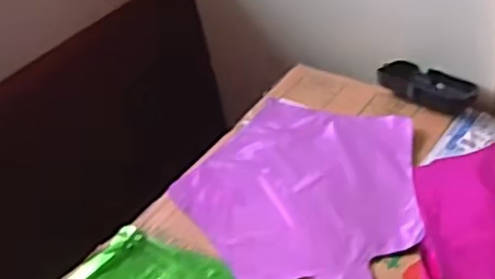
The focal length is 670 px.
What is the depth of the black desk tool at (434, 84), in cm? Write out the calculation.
Edge pixels: (377, 69), (474, 103)
Physical size across the view ≈ 11.3 cm
Apparent size = √((474 − 377)² + (103 − 69)²) = 103 px
Depth = focal length × physical size / apparent size = 670 × 11.3 / 103 = 73.5 cm
